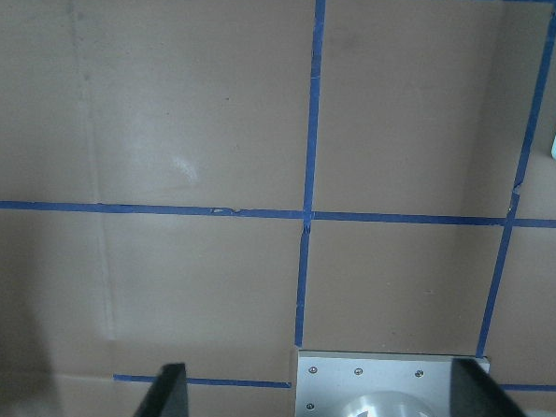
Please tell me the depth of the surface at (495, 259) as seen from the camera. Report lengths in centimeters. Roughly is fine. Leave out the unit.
52
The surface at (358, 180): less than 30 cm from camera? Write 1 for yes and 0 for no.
0
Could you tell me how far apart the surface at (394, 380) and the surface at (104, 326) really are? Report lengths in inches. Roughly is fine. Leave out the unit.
15
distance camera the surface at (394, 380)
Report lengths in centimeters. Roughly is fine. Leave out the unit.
57
